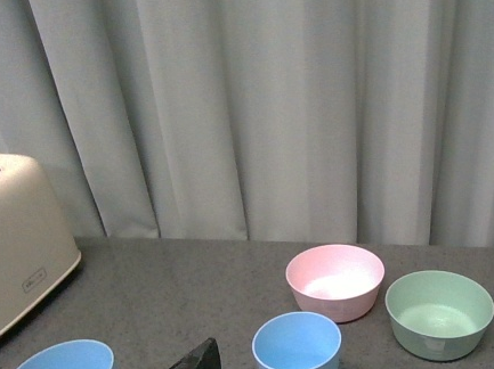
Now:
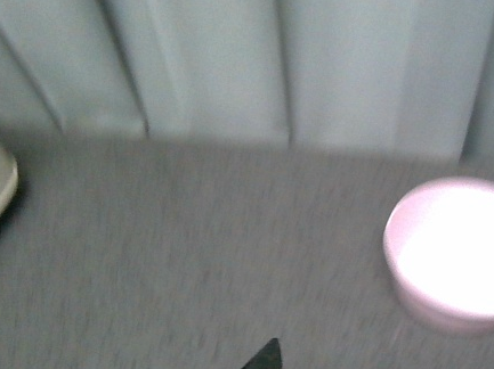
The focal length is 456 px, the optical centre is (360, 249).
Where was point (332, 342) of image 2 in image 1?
[255, 329]
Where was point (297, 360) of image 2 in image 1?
[232, 338]
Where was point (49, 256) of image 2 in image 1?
[93, 298]
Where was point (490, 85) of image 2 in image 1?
[365, 198]
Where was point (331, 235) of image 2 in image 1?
[264, 281]
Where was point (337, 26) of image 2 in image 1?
[269, 168]
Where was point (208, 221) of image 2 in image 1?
[190, 278]
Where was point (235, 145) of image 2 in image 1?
[213, 241]
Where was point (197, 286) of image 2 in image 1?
[180, 308]
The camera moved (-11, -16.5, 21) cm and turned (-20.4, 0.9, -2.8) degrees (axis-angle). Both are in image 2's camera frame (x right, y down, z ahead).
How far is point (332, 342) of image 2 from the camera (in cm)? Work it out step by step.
In image 1: (255, 329)
Lens distortion: small
Without the rotation = (255, 329) rotated by (20.4, -0.9, 2.8) degrees = (247, 159)
Disparity in y = 159 − 342 = -183 px
Pixels from centre = 159 − 249 = -90 px
Depth = (focal length × move down − pixels from centre × move ahead) ÷ disparity = (456 × (-16.5) − (-90) × 21) ÷ (-183) = (-7524 − (-1890)) ÷ (-183) = -5634 ÷ (-183) = 30.8 cm
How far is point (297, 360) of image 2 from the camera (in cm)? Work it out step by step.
In image 1: (232, 338)
Lens distortion: small
Without the rotation = (232, 338) rotated by (20.4, -0.9, 2.8) degrees = (224, 167)
Disparity in y = 167 − 360 = -193 px
Pixels from centre = 167 − 249 = -82 px
Depth = (focal length × move down − pixels from centre × move ahead) ÷ disparity = (456 × (-16.5) − (-82) × 21) ÷ (-193) = (-7524 − (-1722)) ÷ (-193) = -5802 ÷ (-193) = 30.1 cm
